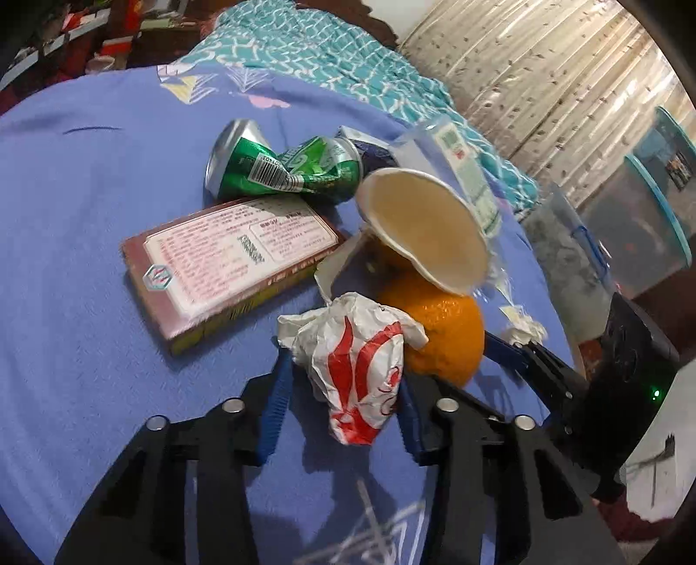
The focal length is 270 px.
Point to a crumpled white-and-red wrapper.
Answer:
[357,370]

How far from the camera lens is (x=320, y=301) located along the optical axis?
16.4 cm

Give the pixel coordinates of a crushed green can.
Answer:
[283, 167]

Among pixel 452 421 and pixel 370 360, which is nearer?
pixel 452 421

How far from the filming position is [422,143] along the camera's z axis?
20.0 cm

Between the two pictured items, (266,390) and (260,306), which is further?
(260,306)

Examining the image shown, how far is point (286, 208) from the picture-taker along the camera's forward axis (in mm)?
154

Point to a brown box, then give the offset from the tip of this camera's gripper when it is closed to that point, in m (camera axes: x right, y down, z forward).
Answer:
(226, 257), offset (-0.055, -0.051, -0.012)

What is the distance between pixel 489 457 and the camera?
6.1cm

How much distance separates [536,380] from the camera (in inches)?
6.00

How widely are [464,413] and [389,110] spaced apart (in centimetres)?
75.2

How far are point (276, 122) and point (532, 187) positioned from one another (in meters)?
0.968

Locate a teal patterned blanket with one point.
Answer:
(331,57)

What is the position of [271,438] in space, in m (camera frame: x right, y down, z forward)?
(-0.022, 0.046, 0.072)

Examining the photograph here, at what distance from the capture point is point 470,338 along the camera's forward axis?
140 mm

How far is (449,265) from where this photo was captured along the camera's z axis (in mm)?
141

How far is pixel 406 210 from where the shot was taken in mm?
138

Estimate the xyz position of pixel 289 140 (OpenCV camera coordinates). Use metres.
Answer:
(-0.056, -0.166, 0.255)

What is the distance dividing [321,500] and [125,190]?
0.729ft

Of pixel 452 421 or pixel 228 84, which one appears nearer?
pixel 452 421

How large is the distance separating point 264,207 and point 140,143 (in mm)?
147
